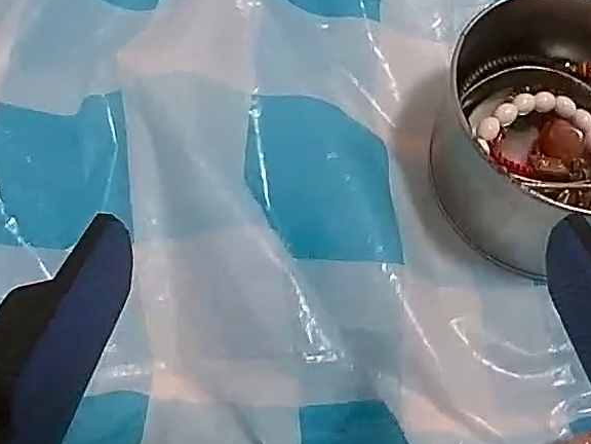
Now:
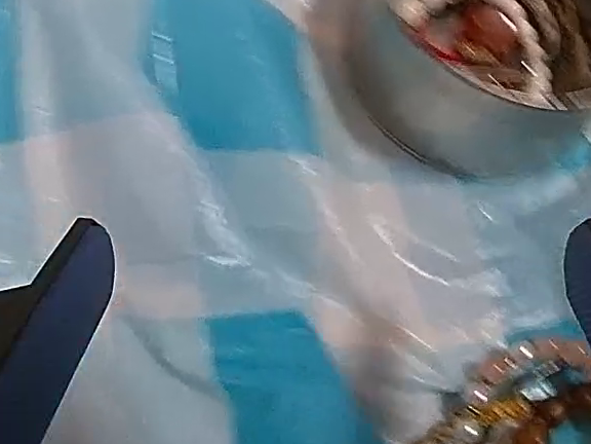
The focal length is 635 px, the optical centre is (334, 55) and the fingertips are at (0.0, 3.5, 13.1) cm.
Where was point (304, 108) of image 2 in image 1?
[392, 221]
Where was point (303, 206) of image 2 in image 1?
[389, 308]
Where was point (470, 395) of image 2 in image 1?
out of view
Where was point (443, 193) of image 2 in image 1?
[519, 296]
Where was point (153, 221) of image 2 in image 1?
[255, 321]
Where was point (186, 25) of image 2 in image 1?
[282, 145]
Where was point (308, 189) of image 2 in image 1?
[394, 294]
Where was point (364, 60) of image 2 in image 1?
[445, 174]
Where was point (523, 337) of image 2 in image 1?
[585, 425]
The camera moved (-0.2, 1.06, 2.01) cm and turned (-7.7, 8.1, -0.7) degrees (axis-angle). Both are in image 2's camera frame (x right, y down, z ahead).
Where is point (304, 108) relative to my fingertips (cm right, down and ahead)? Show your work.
Match in image 1: (392, 221)
Lens distortion: too large to triangulate
Depth ≈ 18.9 cm
Right of the camera = (x − centre x) × depth / focal length = (304 − 334) × 18.9 / 635 = -0.9 cm
Down from the camera = (y − centre y) × depth / focal length = (108 − 55) × 18.9 / 635 = 1.6 cm
Offset = (right, down, depth) − fingertips = (-0.9, 1.6, 18.9) − (0.0, 3.5, 13.1) = (-0.9, -1.9, 5.8) cm
Is that point where the fingertips would close? no
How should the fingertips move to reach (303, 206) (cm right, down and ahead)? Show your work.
Match in image 1: (389, 308)
Lens distortion: too large to triangulate
Depth ≈ 17.0 cm
Right of the camera = (x − centre x) × depth / focal length = (303 − 334) × 17.0 / 635 = -0.8 cm
Down from the camera = (y − centre y) × depth / focal length = (206 − 55) × 17.0 / 635 = 4.0 cm
Offset = (right, down, depth) − fingertips = (-0.8, 4.0, 17.0) − (0.0, 3.5, 13.1) = (-0.8, 0.5, 3.9) cm
Is that point where the fingertips would close? no
